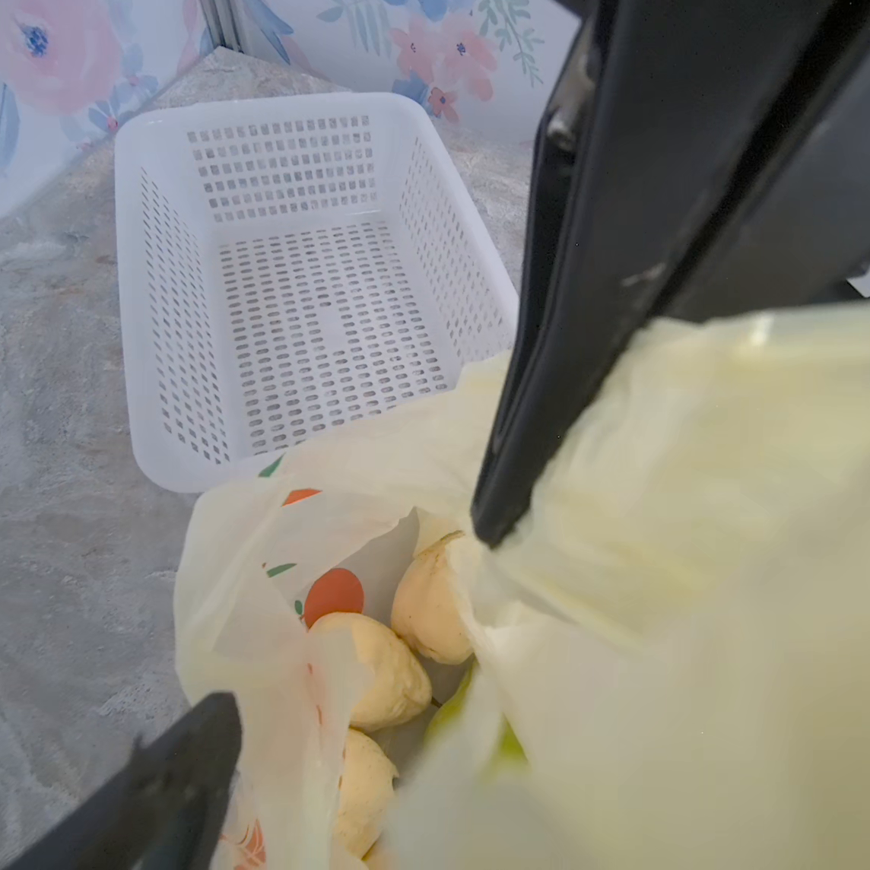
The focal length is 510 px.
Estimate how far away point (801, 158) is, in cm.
5.3
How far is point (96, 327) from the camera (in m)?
0.446
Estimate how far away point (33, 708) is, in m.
0.315
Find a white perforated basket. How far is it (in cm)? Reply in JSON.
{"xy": [316, 288], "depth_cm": 49.9}
